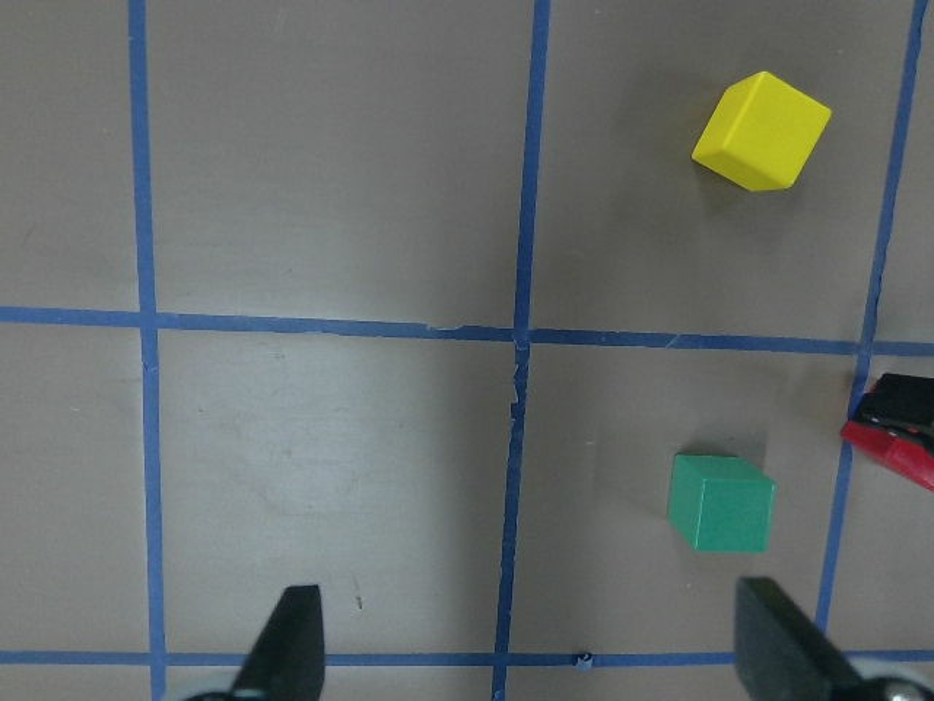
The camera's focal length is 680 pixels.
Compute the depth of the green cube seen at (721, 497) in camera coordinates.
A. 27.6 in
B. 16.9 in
B
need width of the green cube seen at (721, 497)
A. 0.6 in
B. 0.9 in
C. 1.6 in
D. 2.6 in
D
